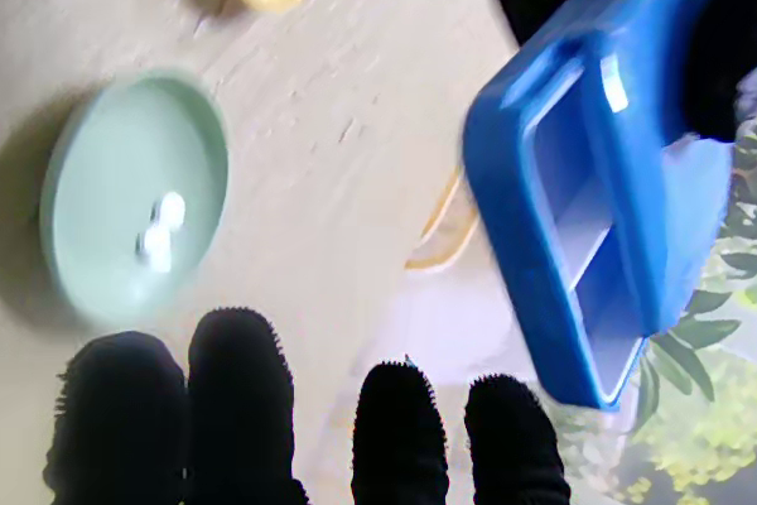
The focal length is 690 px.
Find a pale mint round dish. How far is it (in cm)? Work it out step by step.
Location: (139, 167)
Edge pixels: (95, 326), (169, 74)
Apparent size = √((169 − 95)² + (326 − 74)²) = 263 px
Actual size ≈ 9.5 cm
Distance = focal length × actual size / apparent size = 690 × 9.5 / 263 = 24.9 cm
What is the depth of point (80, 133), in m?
0.214
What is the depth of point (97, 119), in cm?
23.4
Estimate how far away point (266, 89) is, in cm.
34.1
